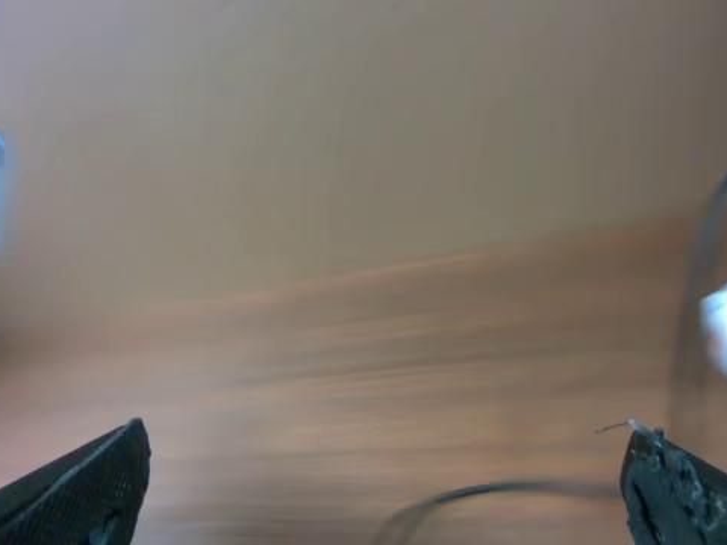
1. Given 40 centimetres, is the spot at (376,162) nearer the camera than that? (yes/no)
no
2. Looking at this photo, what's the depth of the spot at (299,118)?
Roughly 61.0 centimetres.
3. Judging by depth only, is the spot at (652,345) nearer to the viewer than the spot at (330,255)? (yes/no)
yes
